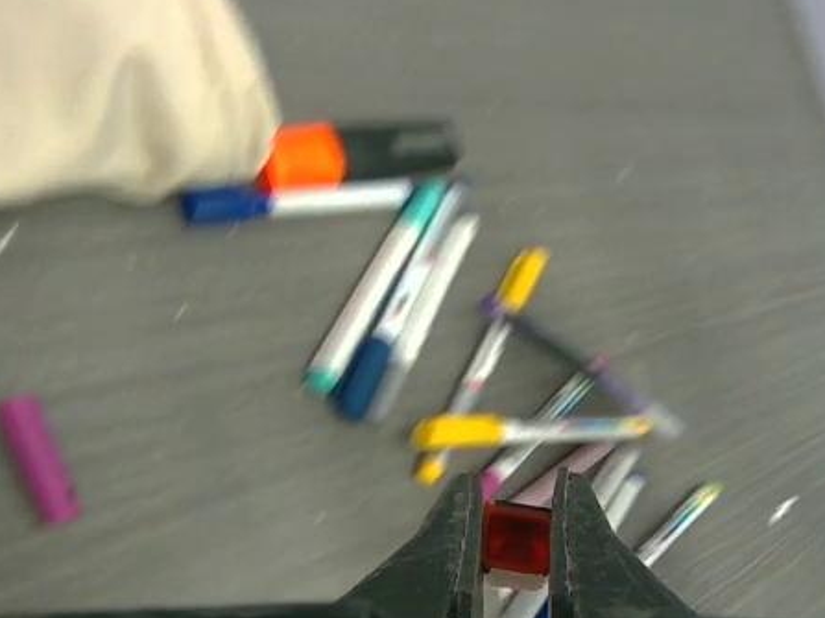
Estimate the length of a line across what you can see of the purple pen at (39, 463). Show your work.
True span ≈ 4.2 cm
Edge pixels: (13, 399), (63, 522)
Apparent span = √((63 − 13)² + (522 − 399)²) = 133 px
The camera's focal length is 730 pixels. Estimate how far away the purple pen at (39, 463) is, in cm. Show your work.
Depth = focal length × true span / apparent span = 730 × 4.2 / 133 = 23.1 cm
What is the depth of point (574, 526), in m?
0.110
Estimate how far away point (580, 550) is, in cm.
9.9
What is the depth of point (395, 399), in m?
0.324
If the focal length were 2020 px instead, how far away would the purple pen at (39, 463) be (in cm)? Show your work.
Depth = focal length × true span / apparent span = 2020 × 4.2 / 133 = 63.8 cm
